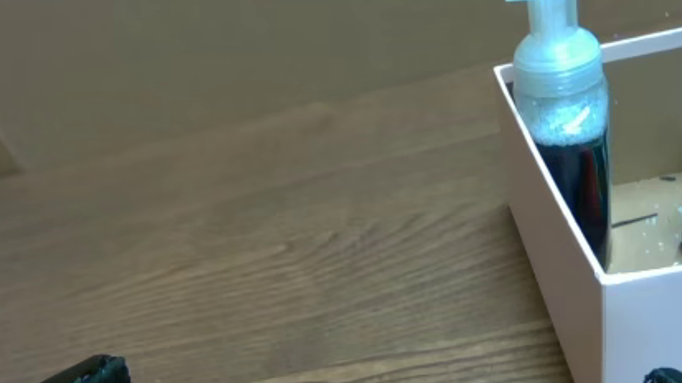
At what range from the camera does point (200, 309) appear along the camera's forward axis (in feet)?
1.20

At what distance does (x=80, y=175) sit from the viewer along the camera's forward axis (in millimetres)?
608

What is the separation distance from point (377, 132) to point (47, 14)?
351 mm

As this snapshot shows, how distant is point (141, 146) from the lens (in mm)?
636

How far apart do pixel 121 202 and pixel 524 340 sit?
0.41 meters

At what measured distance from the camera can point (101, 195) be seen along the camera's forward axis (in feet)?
1.82

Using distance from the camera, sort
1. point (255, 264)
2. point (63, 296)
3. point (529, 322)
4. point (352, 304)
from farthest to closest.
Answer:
point (63, 296) → point (255, 264) → point (352, 304) → point (529, 322)

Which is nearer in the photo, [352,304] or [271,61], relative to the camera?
[352,304]

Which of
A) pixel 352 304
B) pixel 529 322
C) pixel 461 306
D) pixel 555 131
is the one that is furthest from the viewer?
pixel 352 304

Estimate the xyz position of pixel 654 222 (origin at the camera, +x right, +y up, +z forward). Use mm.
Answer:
(193, -19, 314)

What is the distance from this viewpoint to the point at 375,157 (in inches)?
18.60

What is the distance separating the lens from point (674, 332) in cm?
17.0

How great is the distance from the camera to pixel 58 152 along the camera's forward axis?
645 millimetres

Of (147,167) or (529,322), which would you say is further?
(147,167)

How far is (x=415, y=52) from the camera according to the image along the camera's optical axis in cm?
57.8

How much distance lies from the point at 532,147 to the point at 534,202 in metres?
0.03

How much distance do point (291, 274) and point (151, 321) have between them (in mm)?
98

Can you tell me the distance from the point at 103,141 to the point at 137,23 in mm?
151

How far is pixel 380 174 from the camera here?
1.466 ft

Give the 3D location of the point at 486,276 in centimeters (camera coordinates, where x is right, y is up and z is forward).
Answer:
(8.8, -5.1, 31.6)

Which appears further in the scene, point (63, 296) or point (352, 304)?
point (63, 296)

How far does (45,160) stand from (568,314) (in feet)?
2.04

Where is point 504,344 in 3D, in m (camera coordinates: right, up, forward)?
(0.085, -0.080, 0.272)
